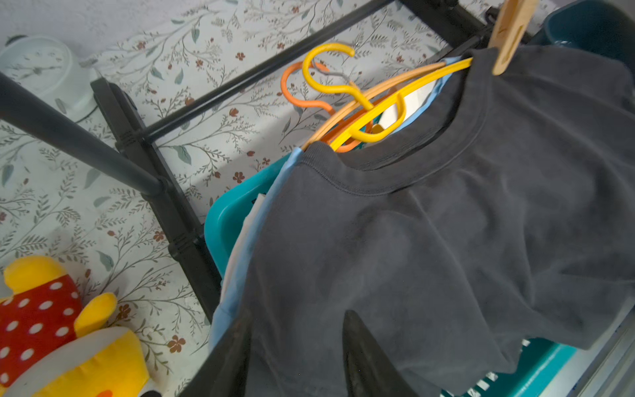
Input: What about the peach clothespin, within 20 inches of the jaw tips?
Output: Yes.
Input: Is the teal basket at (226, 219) right of the gripper or left of it?
Output: Left.
Input: How much approach distance remains between the fingertips and the yellow plush toy? Roughly is fine.
Output: 3 inches.
Input: How far is the yellow plush toy displaced sideways from the gripper fingers? Roughly is fine.
Output: Left by 10 inches.
Input: What distance along the pointing axis separates the jaws from the teal basket? Roughly is fine.
Output: 4 inches.
